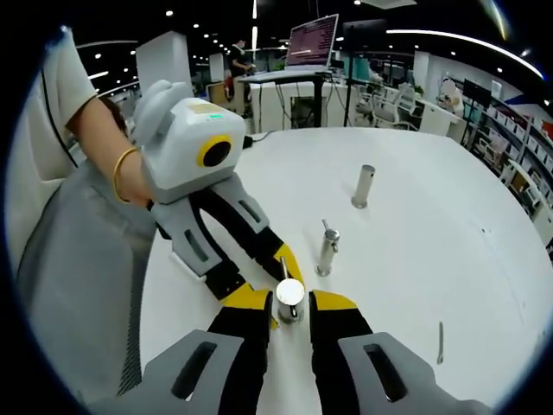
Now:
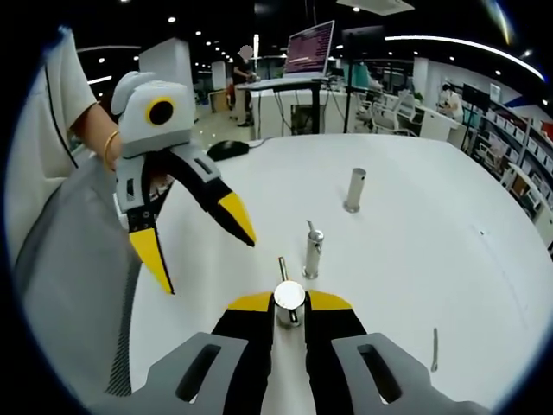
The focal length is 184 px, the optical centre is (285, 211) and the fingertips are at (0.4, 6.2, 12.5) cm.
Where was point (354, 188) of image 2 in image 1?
[363, 185]
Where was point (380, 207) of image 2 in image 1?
[387, 204]
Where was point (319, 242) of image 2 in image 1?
[335, 241]
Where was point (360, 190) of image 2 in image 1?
[369, 187]
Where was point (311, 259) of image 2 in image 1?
[325, 257]
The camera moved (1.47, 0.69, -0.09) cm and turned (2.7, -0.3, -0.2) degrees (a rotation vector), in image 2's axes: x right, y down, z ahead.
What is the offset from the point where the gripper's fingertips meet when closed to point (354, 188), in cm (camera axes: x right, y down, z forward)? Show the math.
Match in image 1: (363, 185)
Lens distortion: too large to triangulate
Estimated depth ≈ 23.7 cm
Right of the camera ≈ 9.5 cm
Down from the camera ≈ -3.1 cm
From the fingertips = (right, down, depth) - fingertips = (9.5, -3.1, 23.7) - (0.4, 6.2, 12.5) = (9.1, -9.3, 11.2) cm
If I closed now, would that point be between the fingertips? no
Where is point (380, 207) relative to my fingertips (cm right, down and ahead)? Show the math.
Match in image 1: (387, 204)
Lens distortion: too large to triangulate
Estimated depth ≈ 26.5 cm
Right of the camera ≈ 15.2 cm
Down from the camera ≈ -0.6 cm
From the fingertips = (right, down, depth) - fingertips = (15.2, -0.6, 26.5) - (0.4, 6.2, 12.5) = (14.8, -6.8, 14.0) cm
If I closed now, would that point be between the fingertips? no
